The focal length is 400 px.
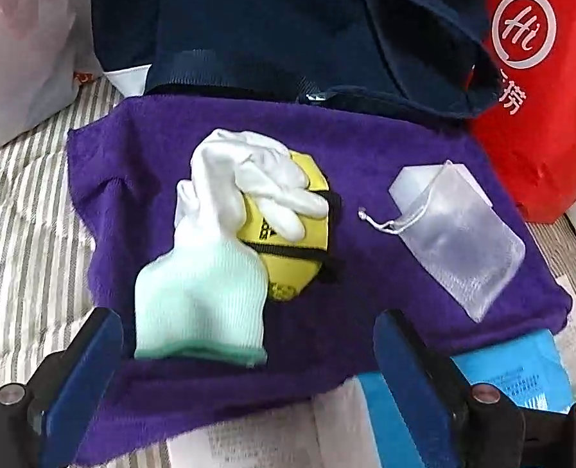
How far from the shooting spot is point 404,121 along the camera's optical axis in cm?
33.8

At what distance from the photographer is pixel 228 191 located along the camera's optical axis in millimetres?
211

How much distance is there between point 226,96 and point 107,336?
9.16 inches

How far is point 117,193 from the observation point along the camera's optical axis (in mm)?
211

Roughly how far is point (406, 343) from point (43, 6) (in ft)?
0.984

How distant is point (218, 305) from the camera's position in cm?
18.7

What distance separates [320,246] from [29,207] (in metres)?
0.197

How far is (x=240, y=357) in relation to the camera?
0.182 metres

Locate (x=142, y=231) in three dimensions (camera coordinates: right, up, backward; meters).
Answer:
(-0.089, 0.001, -0.232)

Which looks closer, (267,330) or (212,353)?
(212,353)

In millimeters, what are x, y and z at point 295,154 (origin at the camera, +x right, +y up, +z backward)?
(5, 53, -263)

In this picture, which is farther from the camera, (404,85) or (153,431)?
(404,85)

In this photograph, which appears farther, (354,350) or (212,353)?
(354,350)

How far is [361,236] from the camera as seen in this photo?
0.287m

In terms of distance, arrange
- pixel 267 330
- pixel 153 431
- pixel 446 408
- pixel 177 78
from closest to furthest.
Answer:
pixel 446 408 → pixel 153 431 → pixel 267 330 → pixel 177 78

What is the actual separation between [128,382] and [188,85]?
0.206m

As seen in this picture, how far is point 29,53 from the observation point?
8.19 inches

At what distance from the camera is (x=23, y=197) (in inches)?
9.07

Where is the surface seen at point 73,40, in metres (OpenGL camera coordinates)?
(-0.179, 0.163, -0.268)

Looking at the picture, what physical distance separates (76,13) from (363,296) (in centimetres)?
32.3

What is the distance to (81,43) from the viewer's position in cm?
29.4

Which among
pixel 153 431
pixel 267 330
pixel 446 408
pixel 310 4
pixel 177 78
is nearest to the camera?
pixel 446 408

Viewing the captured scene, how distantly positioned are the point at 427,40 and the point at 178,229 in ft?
0.924
